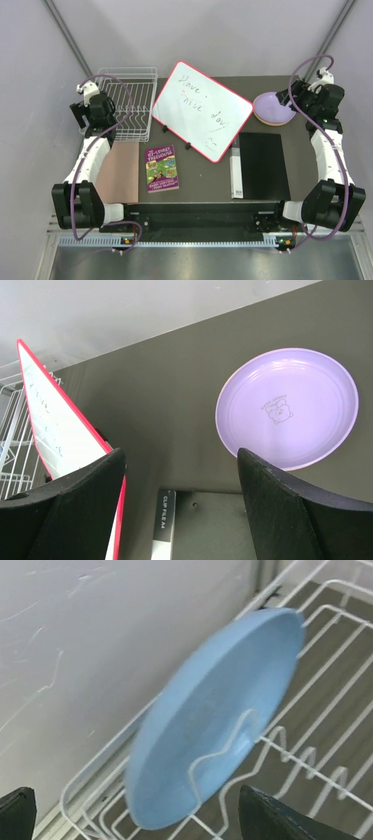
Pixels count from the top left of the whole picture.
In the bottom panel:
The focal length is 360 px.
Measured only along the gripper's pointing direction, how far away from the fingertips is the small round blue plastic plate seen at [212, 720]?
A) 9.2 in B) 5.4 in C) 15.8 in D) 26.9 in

B

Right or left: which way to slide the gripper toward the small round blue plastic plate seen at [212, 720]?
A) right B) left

A

